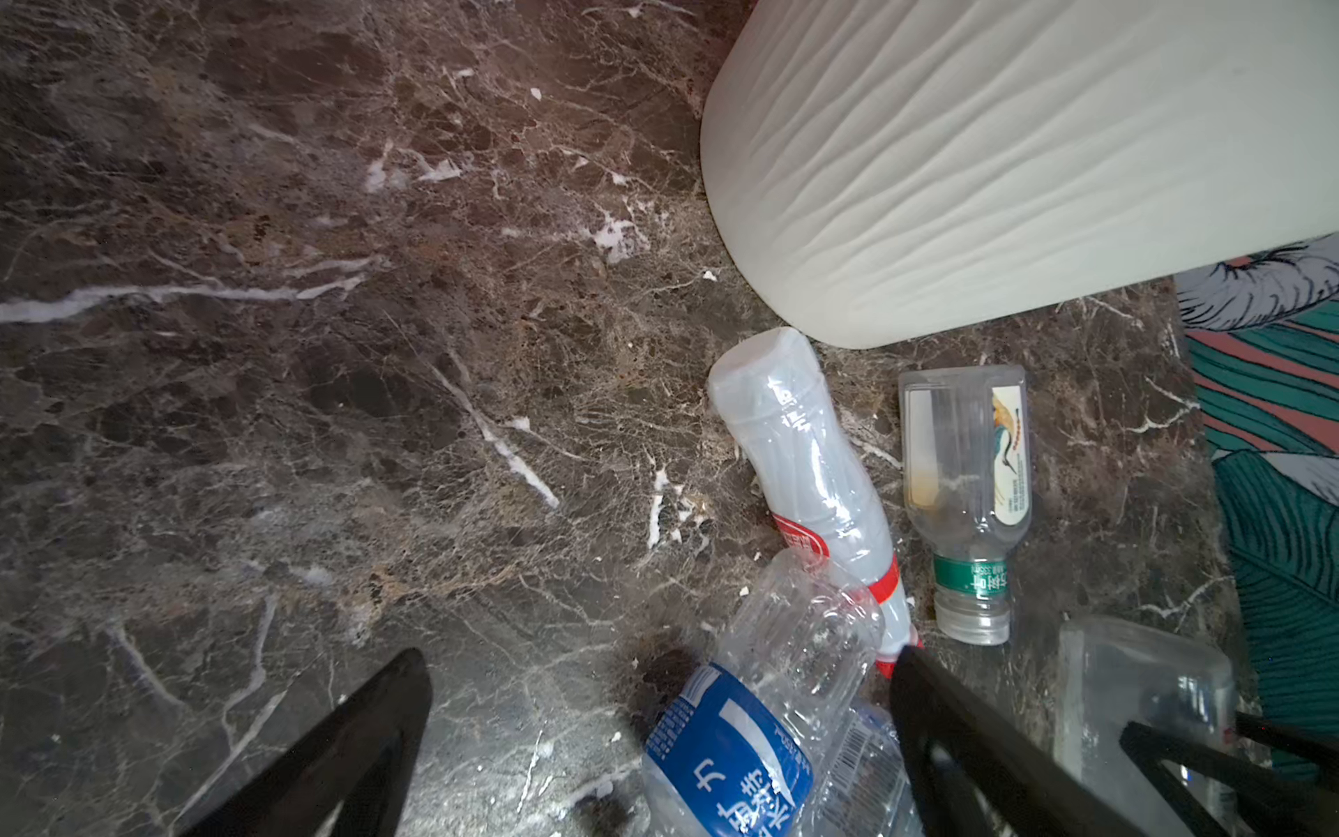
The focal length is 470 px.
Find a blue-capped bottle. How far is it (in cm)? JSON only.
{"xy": [746, 739], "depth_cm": 19.0}
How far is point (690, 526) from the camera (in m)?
0.258
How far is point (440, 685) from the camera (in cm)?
20.0
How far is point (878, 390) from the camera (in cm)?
33.5
